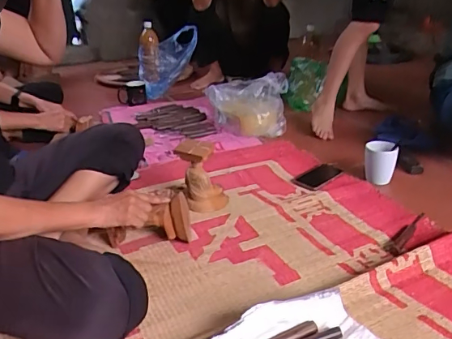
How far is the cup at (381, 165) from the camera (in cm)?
126.8
